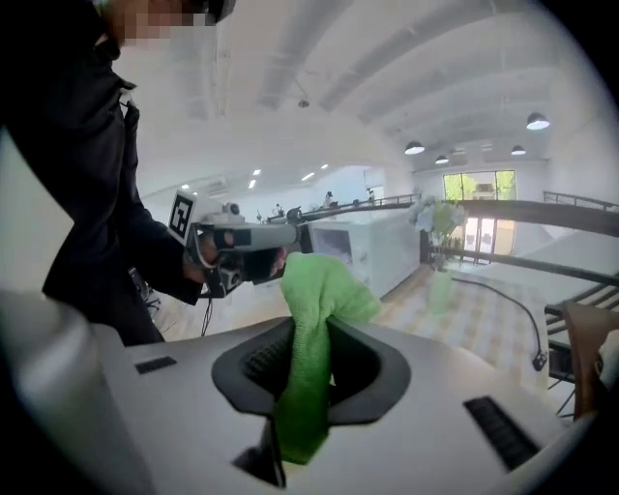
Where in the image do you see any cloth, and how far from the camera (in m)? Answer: (x=313, y=291), 0.105 m
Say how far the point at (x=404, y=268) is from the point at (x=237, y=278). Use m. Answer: It's about 0.519 m.
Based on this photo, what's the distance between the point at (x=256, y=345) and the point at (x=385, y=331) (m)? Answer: About 0.073 m.
